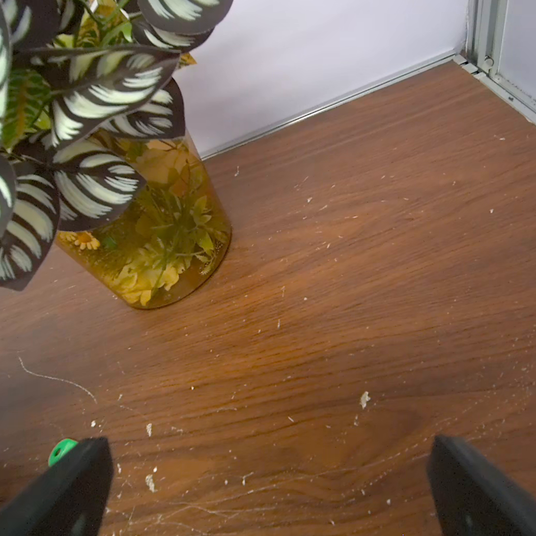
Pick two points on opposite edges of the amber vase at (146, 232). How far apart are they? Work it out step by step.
Physical span ≈ 16.0 cm
Endpoints: (119, 296), (188, 136)
Span in pixels = √((188 - 119)² + (296 - 136)²) = 174 px
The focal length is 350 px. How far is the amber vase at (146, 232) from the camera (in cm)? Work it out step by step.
Depth = focal length · physical span / span in pixels = 350 · 16.0 / 174 = 32.2 cm
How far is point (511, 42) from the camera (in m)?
0.421
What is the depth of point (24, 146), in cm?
16.6
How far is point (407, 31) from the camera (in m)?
0.450
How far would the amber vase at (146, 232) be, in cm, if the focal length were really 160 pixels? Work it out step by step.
Depth = focal length · physical span / span in pixels = 160 · 16.0 / 174 = 14.7 cm
